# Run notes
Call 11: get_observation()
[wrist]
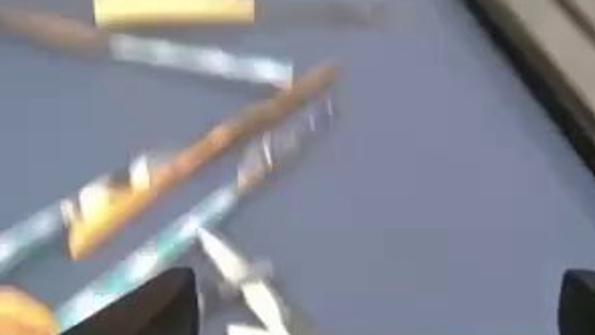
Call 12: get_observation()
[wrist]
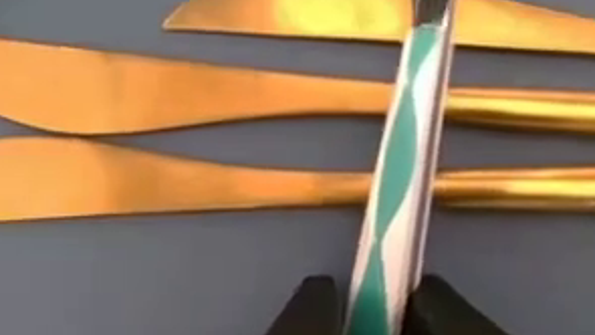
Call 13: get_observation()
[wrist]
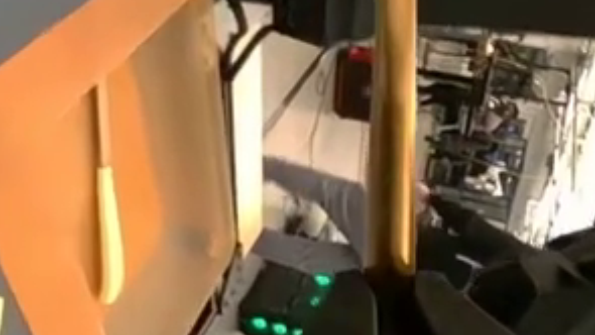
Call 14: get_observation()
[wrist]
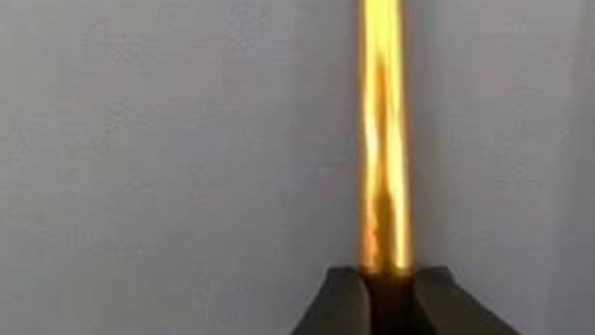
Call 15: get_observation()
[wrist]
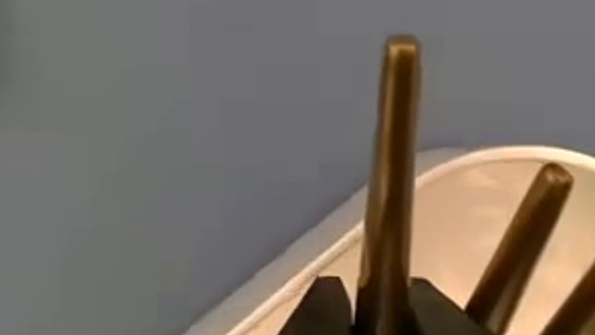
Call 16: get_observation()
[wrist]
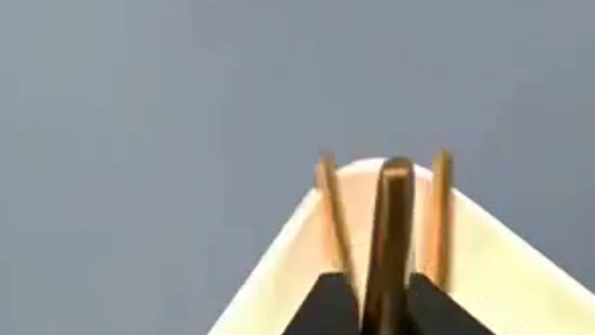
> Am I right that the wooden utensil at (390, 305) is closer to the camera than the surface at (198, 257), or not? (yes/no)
Yes
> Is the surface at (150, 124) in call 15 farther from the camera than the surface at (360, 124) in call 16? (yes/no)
No
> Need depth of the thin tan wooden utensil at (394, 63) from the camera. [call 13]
10.1 cm
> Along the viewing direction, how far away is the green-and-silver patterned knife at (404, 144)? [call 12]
10.2 cm
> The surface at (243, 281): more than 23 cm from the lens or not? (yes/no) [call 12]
No
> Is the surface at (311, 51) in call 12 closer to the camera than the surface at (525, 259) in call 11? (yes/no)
Yes
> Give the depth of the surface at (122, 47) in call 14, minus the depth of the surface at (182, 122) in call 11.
-29.8 cm
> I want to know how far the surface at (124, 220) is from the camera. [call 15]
17.9 cm
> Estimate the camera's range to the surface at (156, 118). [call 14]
10.8 cm
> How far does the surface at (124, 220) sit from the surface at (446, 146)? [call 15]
8.8 cm
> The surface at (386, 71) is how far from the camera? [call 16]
25.3 cm
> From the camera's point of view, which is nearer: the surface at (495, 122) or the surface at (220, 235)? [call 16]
The surface at (495, 122)
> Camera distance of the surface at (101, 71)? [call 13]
34.5 cm
